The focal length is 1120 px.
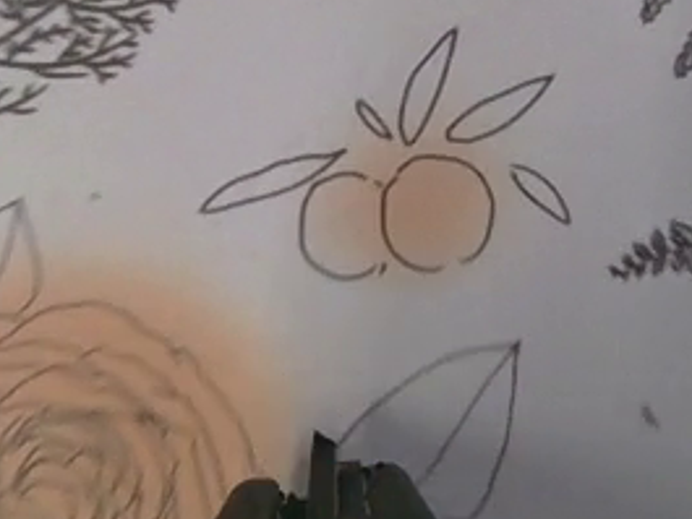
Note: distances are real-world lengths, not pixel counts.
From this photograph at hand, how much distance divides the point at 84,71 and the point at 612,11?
47 millimetres

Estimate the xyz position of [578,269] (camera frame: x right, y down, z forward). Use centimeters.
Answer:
(2.1, 0.1, 10.1)

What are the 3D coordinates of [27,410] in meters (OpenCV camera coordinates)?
(-0.029, 0.014, 0.103)

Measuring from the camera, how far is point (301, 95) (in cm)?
9.9

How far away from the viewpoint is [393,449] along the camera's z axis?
0.104 metres

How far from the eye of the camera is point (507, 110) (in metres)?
0.099

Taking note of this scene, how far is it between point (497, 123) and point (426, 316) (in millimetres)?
18

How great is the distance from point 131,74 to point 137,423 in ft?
0.104

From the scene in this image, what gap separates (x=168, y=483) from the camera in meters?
0.104

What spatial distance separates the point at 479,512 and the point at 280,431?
0.019m

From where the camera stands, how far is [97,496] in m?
0.105

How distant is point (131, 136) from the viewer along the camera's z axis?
0.099 metres

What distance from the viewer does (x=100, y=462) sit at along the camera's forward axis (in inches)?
4.09

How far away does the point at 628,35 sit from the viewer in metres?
0.098

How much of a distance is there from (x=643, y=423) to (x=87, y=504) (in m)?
0.051

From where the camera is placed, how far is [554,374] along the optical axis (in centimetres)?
10.3

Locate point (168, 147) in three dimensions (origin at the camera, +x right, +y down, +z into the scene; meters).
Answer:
(-0.016, -0.010, 0.100)

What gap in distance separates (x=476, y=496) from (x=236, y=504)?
0.027 metres
